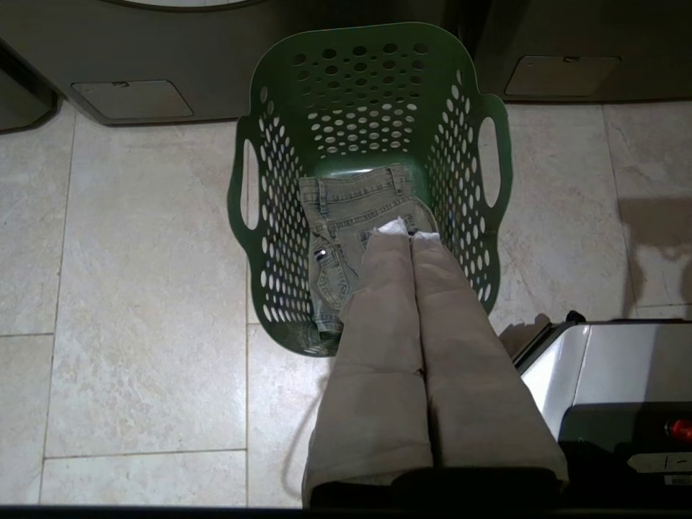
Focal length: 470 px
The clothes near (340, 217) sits 29.4 inches from the camera.
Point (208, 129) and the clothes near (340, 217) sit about 12.9 inches from each other.
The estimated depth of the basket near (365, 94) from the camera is 26.7 inches.
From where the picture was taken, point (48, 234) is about 33.4 inches away.
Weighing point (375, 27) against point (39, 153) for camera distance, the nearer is point (375, 27).
